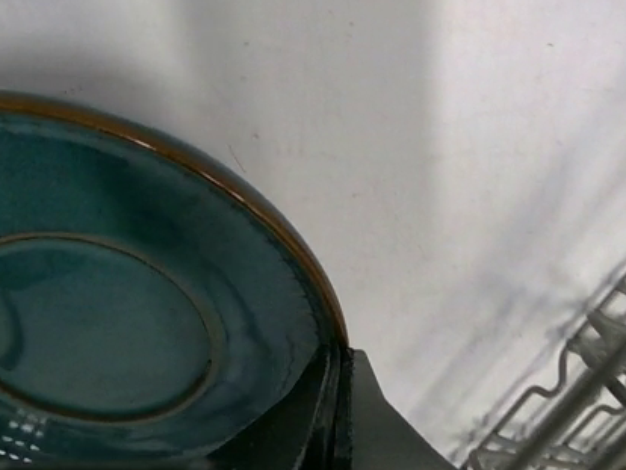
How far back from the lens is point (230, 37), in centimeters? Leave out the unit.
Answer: 15.2
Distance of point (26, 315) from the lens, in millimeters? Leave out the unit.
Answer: 164
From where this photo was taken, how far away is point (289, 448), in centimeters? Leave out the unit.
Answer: 8.2
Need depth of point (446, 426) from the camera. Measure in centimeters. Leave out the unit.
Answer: 26.3
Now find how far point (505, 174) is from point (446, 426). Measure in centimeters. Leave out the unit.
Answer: 12.8
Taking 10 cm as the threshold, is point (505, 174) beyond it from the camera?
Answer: yes
